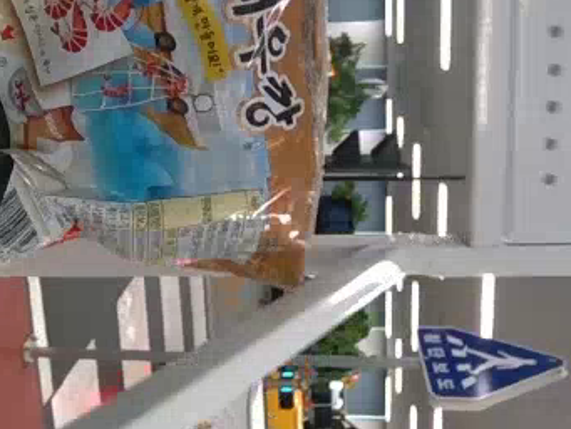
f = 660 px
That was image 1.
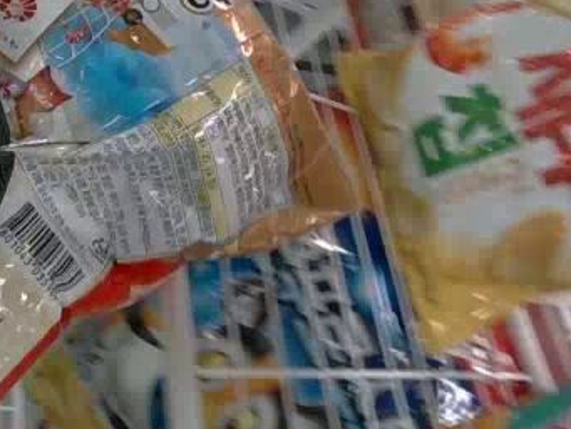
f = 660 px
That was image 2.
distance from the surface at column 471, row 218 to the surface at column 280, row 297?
About 12.1 cm
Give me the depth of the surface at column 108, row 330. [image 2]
About 44.5 cm
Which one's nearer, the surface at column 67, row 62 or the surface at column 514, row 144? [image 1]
The surface at column 67, row 62
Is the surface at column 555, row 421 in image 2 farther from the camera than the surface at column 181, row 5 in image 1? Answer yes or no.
Yes
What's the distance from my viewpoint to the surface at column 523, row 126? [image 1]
About 30.9 cm
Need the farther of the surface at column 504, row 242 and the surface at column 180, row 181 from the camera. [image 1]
The surface at column 504, row 242
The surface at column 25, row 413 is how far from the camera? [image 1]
About 249.3 cm
